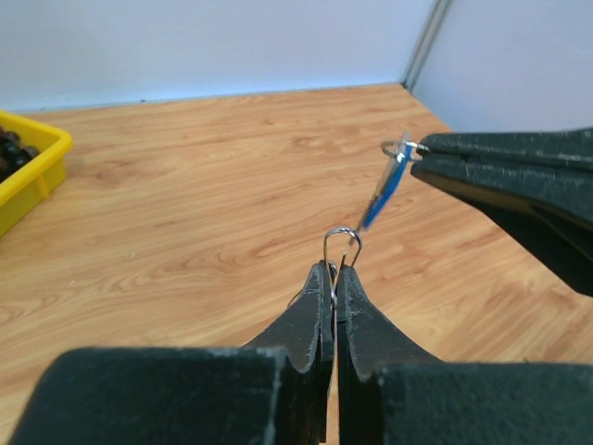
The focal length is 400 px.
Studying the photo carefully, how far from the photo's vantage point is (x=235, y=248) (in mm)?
509

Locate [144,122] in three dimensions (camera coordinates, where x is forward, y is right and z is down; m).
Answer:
(0.644, -0.233, -0.154)

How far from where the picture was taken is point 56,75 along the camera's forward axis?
0.615 m

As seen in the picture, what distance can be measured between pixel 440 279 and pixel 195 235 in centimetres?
33.2

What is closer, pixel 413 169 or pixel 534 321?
pixel 413 169

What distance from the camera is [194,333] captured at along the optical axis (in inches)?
16.64

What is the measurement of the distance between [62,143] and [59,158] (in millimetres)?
25

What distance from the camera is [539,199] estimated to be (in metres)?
0.097

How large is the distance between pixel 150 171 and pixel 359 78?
0.547 m

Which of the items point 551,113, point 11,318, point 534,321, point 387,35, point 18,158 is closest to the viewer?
point 11,318

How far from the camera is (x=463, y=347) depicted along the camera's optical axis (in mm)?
472

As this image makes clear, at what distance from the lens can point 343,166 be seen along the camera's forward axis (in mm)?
673

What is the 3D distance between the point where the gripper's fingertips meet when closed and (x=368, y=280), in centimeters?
37.9

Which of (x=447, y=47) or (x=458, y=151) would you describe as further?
(x=447, y=47)

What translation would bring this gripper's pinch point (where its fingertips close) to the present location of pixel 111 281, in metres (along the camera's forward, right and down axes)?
(0.298, -0.210, 0.044)

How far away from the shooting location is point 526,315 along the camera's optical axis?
524 millimetres

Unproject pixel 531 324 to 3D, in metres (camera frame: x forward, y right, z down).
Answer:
(0.515, 0.322, 0.141)

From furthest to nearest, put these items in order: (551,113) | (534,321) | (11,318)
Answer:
1. (551,113)
2. (534,321)
3. (11,318)

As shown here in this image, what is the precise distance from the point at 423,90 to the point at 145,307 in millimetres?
827

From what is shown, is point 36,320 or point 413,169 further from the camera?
point 36,320

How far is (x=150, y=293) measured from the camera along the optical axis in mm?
445

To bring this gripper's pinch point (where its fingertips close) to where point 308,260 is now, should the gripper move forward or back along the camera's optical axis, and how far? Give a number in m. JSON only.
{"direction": "forward", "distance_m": 0.370}

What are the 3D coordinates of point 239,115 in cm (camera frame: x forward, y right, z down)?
(71.1, -9.7, -18.6)

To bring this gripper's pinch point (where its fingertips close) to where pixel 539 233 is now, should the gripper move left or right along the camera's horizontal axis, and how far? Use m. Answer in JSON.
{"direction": "right", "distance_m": 0.068}

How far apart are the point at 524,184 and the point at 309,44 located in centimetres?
76.1

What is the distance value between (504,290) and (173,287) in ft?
1.461

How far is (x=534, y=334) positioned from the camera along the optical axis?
50.4 cm
